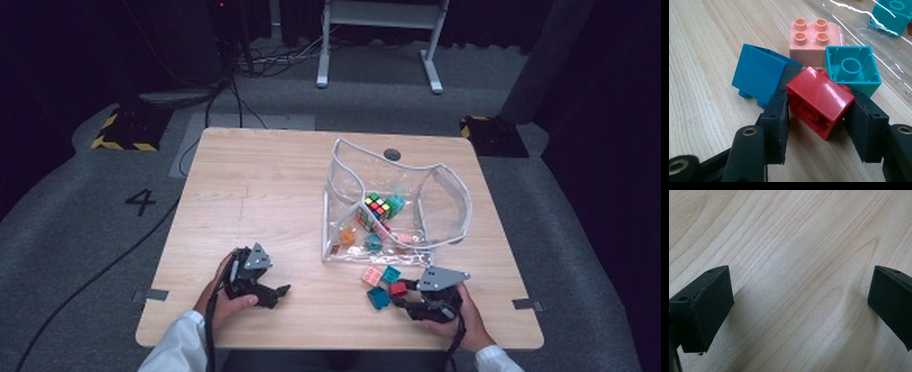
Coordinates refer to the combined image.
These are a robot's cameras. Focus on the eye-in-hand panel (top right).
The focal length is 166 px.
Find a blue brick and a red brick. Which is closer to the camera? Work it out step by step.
Blue brick: at (758, 73), depth ≈ 9.9 cm
Red brick: at (819, 101), depth ≈ 7.4 cm
Comparison: 7.4 < 9.9
Closer to the camera: red brick
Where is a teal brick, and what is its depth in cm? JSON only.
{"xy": [851, 68], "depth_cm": 11.3}
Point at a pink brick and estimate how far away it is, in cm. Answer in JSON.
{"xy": [812, 36], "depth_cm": 12.3}
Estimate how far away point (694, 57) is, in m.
0.136
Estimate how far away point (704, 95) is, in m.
0.118
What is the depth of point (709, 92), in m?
0.119
